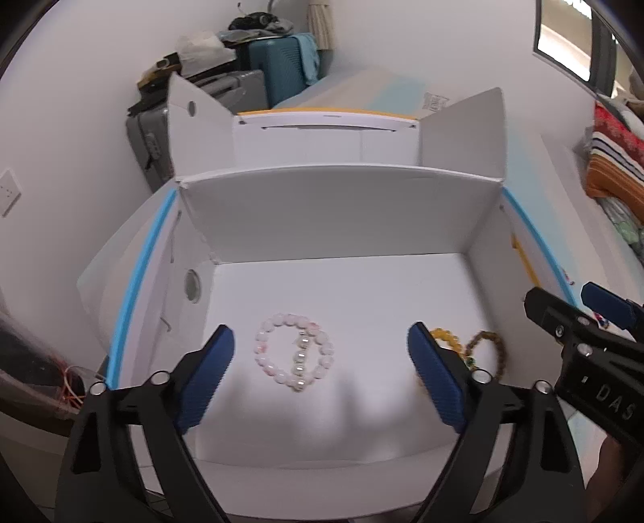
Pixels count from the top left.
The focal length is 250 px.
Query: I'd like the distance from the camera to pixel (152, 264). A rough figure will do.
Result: roughly 15 cm
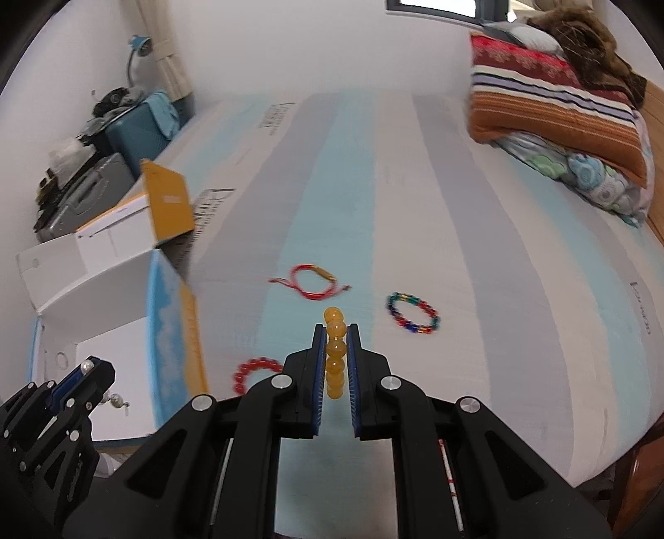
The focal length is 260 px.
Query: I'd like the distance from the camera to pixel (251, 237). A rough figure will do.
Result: roughly 43 cm
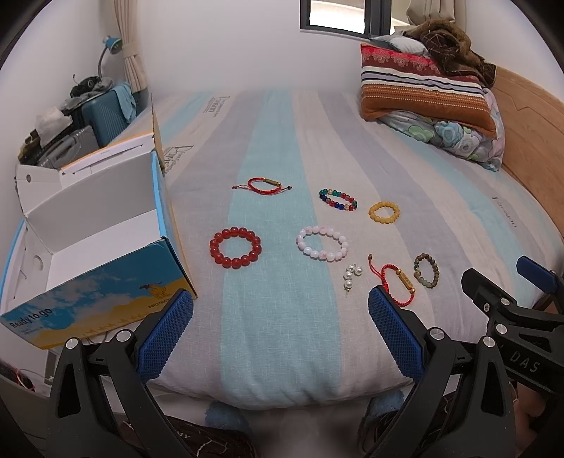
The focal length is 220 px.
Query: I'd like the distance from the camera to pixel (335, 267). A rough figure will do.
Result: roughly 30 cm
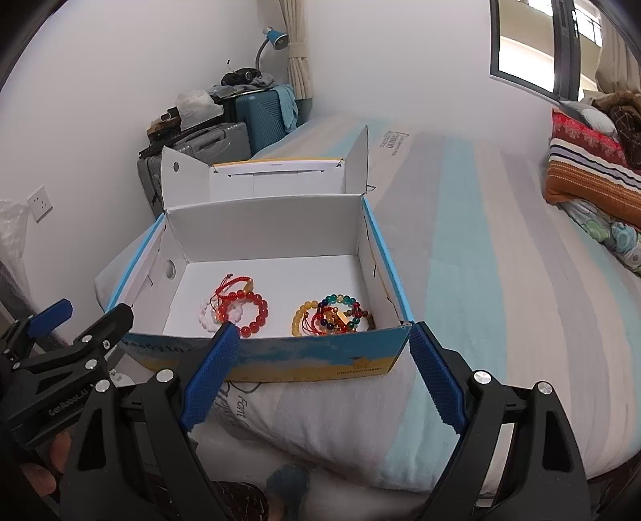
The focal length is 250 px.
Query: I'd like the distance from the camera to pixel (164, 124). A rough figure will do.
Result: roughly 66 cm
